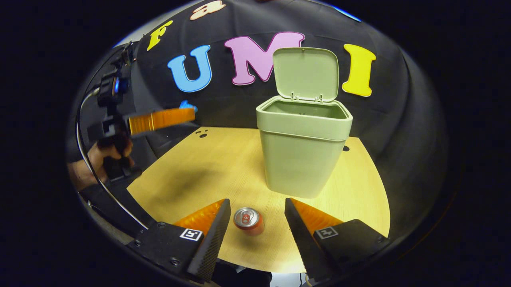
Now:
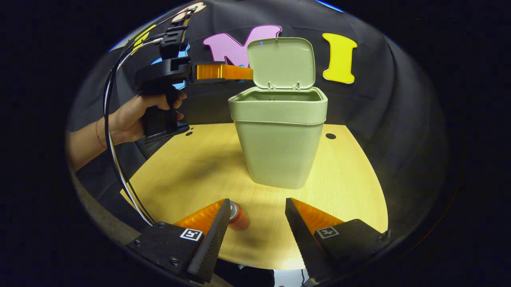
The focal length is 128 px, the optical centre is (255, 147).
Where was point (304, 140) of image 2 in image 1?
[325, 154]
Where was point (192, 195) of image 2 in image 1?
[205, 199]
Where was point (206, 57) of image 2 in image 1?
[228, 61]
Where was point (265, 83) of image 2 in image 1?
[288, 93]
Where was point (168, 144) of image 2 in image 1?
[181, 144]
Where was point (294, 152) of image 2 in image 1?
[314, 165]
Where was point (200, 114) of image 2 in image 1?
[216, 117]
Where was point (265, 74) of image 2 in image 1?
[289, 84]
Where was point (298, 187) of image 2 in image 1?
[312, 196]
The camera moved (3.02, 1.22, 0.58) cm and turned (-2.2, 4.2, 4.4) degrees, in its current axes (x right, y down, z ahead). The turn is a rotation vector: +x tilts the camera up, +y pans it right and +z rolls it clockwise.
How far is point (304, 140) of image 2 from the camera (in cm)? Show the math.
Same point in image 1: (325, 154)
Lens distortion: too large to triangulate
Estimated depth ≈ 22.4 cm
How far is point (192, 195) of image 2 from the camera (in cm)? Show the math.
Same point in image 1: (205, 199)
Lens distortion: too large to triangulate
Estimated depth ≈ 35.5 cm
